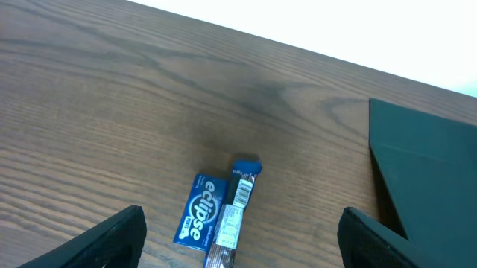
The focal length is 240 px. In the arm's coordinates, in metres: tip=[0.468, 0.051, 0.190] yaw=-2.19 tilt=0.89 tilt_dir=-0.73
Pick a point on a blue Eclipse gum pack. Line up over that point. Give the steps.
Blue Eclipse gum pack: pixel (194, 234)
Spot straight below the gripper: (216, 235)
Error right in the picture ≈ -0.023 m
Error up in the picture ≈ 0.001 m
Picture right, in the arm's axes = (cos(yaw), sin(yaw)) = (cos(-2.19), sin(-2.19)) = (-0.580, -0.814)
Picture up, in the arm's axes = (-sin(yaw), cos(yaw)) = (0.814, -0.580)
Move = error right * picture right + error up * picture up = -0.023 * (-0.580, -0.814) + 0.001 * (0.814, -0.580) = (0.014, 0.018) m
Goal = tip + move = (0.468, 0.051) + (0.014, 0.018) = (0.482, 0.069) m
Distance to move = sqrt(0.014^2 + 0.018^2) = 0.023 m
Lined up before moving (within 0.02 m)? 0.023 >= 0.02, so no
